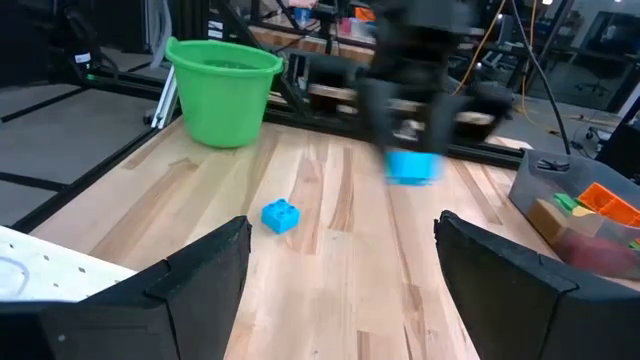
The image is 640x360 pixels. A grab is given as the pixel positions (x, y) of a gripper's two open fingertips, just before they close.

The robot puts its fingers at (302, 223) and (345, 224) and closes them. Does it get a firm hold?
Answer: No

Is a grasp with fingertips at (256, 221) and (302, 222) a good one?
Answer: Yes

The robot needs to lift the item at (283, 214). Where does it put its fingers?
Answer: [[251, 222], [308, 219]]

